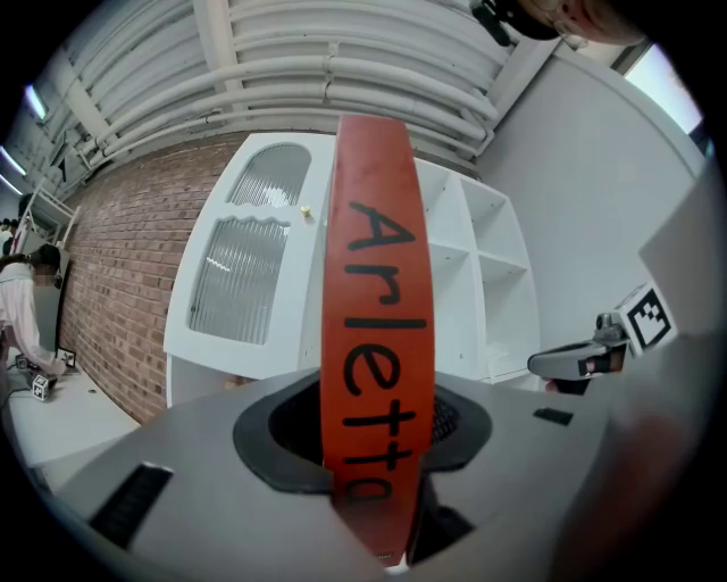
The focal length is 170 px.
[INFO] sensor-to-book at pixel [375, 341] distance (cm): 6.6
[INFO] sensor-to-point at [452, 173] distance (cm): 49.6
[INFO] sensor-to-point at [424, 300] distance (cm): 7.1
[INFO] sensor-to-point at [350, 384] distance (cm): 6.3
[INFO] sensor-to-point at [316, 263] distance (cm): 34.1
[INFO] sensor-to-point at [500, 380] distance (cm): 33.3
